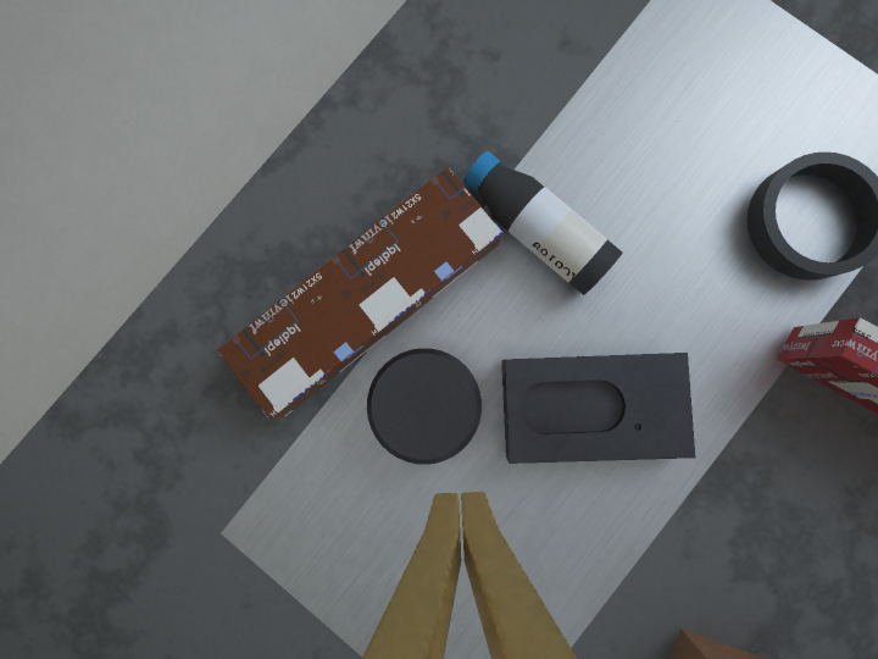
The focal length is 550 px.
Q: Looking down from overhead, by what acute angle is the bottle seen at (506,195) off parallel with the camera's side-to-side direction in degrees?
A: 42
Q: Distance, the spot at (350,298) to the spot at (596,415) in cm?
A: 20.2
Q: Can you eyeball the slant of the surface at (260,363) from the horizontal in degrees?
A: 0
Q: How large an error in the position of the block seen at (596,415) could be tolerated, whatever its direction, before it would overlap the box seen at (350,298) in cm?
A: 7.3
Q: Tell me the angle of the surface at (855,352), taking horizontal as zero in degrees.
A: 0
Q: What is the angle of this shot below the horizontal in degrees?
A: 85
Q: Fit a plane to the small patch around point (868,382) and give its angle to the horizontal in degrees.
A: 90
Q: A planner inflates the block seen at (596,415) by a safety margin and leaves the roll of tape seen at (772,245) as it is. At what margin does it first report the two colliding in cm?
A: 10.4
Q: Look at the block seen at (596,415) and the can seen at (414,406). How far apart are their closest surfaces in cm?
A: 1.8
